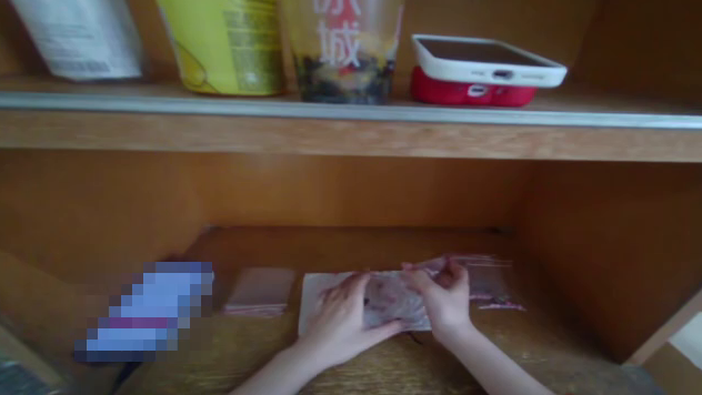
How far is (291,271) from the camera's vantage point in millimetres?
522

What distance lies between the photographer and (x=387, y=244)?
583 mm

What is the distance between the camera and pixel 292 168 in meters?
0.618

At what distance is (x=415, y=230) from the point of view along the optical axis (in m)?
0.616

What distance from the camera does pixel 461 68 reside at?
18.5cm

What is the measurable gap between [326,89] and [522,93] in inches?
5.26

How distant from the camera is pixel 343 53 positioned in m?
0.198

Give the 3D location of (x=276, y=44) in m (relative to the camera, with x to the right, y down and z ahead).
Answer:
(-0.044, -0.124, 0.237)

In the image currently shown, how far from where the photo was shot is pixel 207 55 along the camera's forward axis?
0.755 feet

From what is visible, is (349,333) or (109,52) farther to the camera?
(349,333)

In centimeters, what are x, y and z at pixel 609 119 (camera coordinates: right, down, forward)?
(14.1, -5.6, 18.2)

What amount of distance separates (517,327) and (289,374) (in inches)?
10.95

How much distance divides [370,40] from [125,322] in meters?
0.427

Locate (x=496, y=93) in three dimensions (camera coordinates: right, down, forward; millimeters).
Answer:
(99, -92, 236)

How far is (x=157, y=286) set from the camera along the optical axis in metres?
0.426

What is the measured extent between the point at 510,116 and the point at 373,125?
7.3 cm

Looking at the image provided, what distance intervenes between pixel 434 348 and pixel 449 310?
71mm

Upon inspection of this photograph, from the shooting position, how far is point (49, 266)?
0.349m

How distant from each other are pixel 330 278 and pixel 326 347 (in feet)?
0.550
